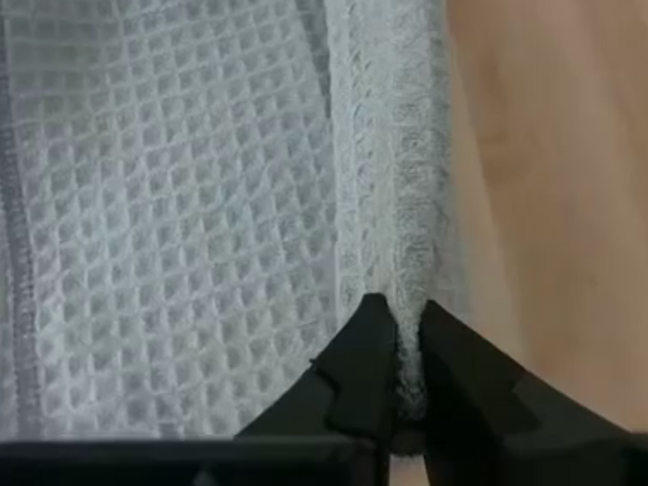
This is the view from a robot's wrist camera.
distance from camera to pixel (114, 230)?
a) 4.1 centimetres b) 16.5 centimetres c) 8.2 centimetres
b) 16.5 centimetres
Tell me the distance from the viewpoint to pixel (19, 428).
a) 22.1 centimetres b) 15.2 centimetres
b) 15.2 centimetres
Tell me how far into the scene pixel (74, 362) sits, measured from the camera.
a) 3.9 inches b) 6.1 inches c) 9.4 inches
b) 6.1 inches
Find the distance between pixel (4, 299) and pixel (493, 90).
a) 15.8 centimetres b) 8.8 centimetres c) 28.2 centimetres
a) 15.8 centimetres
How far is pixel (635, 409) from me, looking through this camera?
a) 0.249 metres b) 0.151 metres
b) 0.151 metres
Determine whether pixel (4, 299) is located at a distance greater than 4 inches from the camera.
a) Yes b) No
a) Yes
